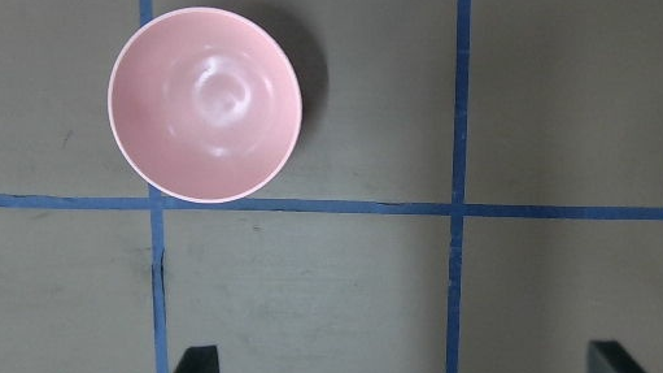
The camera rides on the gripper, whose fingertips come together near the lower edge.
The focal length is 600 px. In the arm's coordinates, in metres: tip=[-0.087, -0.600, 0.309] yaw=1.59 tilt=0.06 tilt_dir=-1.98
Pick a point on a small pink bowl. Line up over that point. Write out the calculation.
Small pink bowl: at (205, 98)
Going straight down, the gripper lands at: (392, 181)
Offset right in the picture ~ -0.142 m
Offset up in the picture ~ 0.068 m
Picture right, in the arm's axes = (cos(yaw), sin(yaw)) = (cos(1.59), sin(1.59)) = (-0.019, 1.000)
Picture up, in the arm's axes = (-sin(yaw), cos(yaw)) = (-1.000, -0.019)
Move = offset right * picture right + offset up * picture up = -0.142 * (-0.019, 1.000) + 0.068 * (-1.000, -0.019) = (-0.065, -0.143) m
New position = tip + move = (-0.087, -0.600) + (-0.065, -0.143) = (-0.152, -0.743) m
Distance to move = sqrt((-0.065)**2 + (-0.143)**2) = 0.157 m
Lined up before moving (within 0.02 m)? 0.157 >= 0.02, so no
